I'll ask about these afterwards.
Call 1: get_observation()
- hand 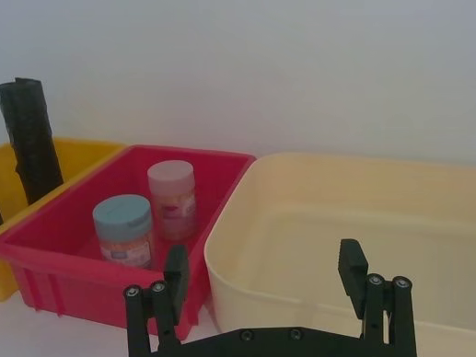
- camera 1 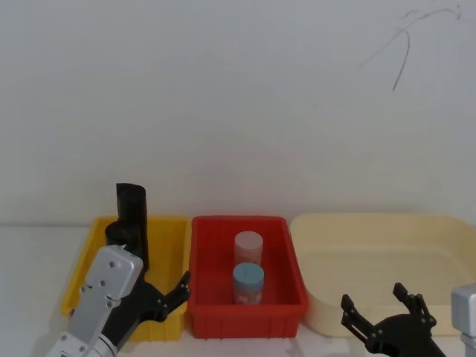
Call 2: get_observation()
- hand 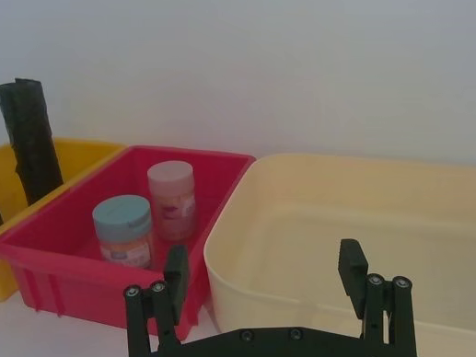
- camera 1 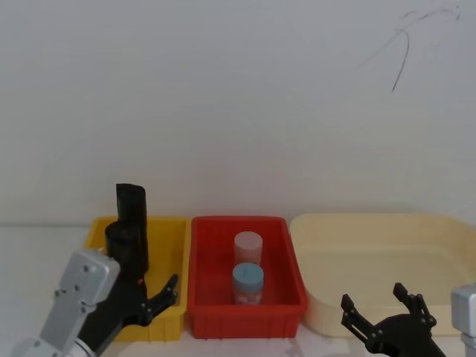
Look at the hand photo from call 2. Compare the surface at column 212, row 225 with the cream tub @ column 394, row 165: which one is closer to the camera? the surface at column 212, row 225
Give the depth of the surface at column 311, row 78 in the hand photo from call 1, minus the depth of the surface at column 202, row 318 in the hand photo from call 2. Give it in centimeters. 14.7 cm
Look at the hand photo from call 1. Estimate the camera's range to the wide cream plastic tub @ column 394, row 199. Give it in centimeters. about 44.3 cm
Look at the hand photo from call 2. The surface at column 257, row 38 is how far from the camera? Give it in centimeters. about 46.5 cm
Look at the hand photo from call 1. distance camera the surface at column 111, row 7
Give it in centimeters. about 49.8 cm
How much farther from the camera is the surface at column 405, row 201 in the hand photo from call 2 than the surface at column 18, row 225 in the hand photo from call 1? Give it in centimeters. 10.8 cm
